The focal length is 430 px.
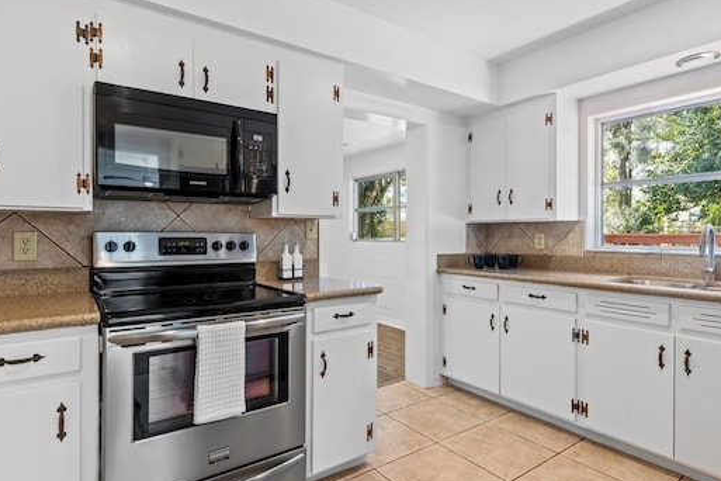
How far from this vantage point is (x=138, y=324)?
5.08ft

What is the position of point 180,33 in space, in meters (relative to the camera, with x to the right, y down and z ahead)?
(-0.85, -0.98, 1.99)

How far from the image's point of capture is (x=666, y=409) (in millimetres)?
2244

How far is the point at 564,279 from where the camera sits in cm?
271

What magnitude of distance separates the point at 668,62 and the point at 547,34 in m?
0.73

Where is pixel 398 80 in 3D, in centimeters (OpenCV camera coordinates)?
(25, -106, 283)

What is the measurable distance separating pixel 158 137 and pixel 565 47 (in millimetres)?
2655

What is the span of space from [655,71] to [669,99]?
0.27m

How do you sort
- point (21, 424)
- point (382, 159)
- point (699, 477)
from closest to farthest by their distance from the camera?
1. point (21, 424)
2. point (699, 477)
3. point (382, 159)

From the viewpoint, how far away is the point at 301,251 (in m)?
2.70

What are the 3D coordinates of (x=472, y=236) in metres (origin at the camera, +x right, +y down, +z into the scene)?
(0.99, -0.03, 3.79)

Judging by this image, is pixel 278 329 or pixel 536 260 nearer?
pixel 278 329

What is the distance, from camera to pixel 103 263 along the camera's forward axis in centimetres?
198

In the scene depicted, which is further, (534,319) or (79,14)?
(534,319)

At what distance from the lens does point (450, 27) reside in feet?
9.12

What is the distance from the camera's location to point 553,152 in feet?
10.2

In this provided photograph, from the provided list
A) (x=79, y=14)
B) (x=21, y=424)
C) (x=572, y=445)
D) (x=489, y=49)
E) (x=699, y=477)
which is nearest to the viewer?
(x=21, y=424)

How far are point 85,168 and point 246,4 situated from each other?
1.14 meters

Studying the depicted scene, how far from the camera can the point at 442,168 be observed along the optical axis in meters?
3.56

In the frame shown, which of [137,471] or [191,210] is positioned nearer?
[137,471]

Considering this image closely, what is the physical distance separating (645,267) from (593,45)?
59.0 inches

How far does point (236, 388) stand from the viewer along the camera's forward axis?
1735 mm

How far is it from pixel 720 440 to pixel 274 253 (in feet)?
8.04
